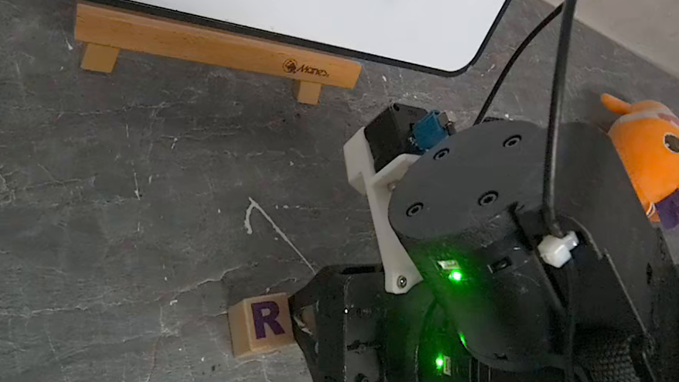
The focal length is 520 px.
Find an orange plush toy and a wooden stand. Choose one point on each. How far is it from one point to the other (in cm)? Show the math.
Orange plush toy: at (650, 136), depth ≈ 54.9 cm
Wooden stand: at (109, 29), depth ≈ 30.0 cm
Difference across the image ≈ 46.2 cm
Depth difference = 54.9 - 30.0 = 24.9 cm
Straight-line distance = sqrt(difference across the image^2 + depth difference^2) = sqrt(46.2^2 + 24.9^2) = 52.5 cm
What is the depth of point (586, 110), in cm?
65.3
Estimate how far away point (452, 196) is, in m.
0.169
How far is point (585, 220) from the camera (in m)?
0.142
